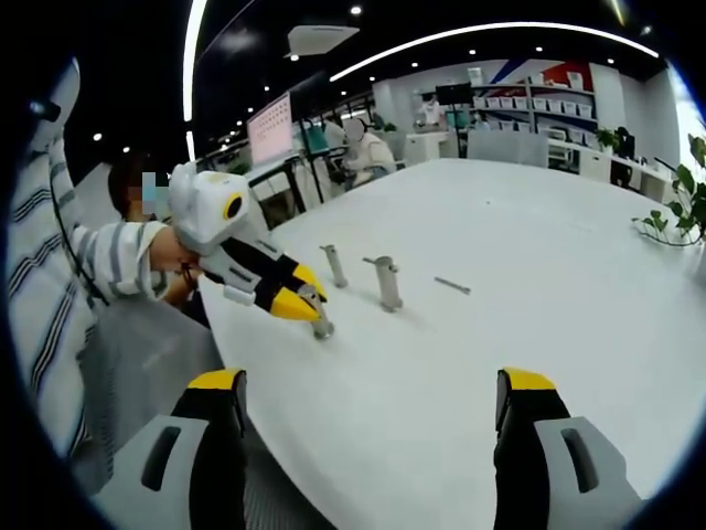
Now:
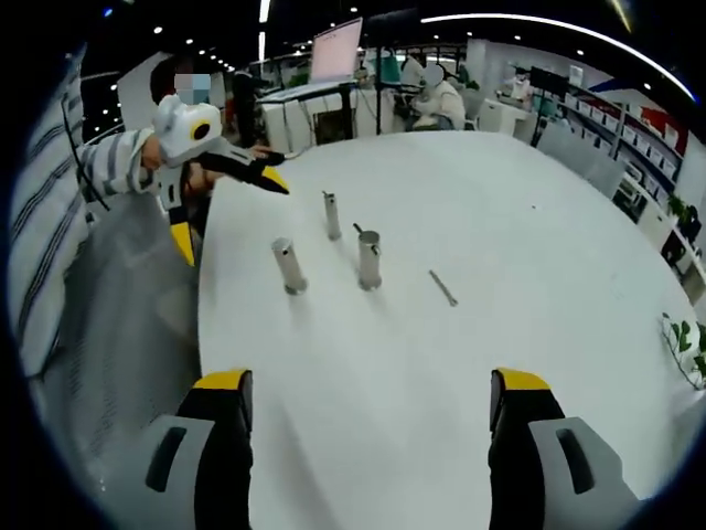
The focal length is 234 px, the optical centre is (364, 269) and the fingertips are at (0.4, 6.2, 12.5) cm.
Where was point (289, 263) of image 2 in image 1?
[318, 307]
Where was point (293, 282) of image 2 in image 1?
[321, 328]
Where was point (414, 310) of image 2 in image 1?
[440, 310]
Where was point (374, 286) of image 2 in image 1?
[397, 307]
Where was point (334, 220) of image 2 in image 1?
[338, 270]
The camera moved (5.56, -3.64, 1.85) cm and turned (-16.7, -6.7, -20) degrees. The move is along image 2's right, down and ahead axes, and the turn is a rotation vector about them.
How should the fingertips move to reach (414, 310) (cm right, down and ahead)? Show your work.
Match in image 1: (440, 310)
Lens distortion: small
Corrected for the turn = (440, 310) rotated by (16.7, 6.7, 20) degrees = (461, 272)
Disparity in x = 461 - 414 = 47 px
Pixels from centre = 461 - 364 = 97 px
Depth = (focal length * move right - pixels from centre * move ahead) / disparity = (234 * 5.56 - 97 * 1.85) / 47 = (1301.04 - 179.45) / 47 = 1121.59 / 47 = 23.9 cm
Right of the camera ≈ 5.2 cm
Down from the camera ≈ 4.3 cm
From the fingertips = (right, down, depth) - fingertips = (5.2, 4.3, 23.9) - (0.4, 6.2, 12.5) = (4.8, -1.9, 11.4) cm
Between the fingers? no
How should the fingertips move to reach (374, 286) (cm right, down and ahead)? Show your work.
Match in image 1: (397, 307)
Lens distortion: small
Corrected for the turn = (397, 307) rotated by (16.7, 6.7, 20) degrees = (421, 254)
Disparity in x = 421 - 374 = 47 px
Pixels from centre = 421 - 364 = 57 px
Depth = (focal length * move right - pixels from centre * move ahead) / disparity = (234 * 5.56 - 57 * 1.85) / 47 = (1301.04 - 105.45) / 47 = 1195.59 / 47 = 25.4 cm
Right of the camera = (x - centre x) * depth / focal length = (374 - 364) * 25.4 / 234 = 1.1 cm
Down from the camera = (y - centre y) * depth / focal length = (286 - 269) * 25.4 / 234 = 1.8 cm
From the fingertips = (right, down, depth) - fingertips = (1.1, 1.8, 25.4) - (0.4, 6.2, 12.5) = (0.7, -4.4, 12.9) cm
Between the fingers? no
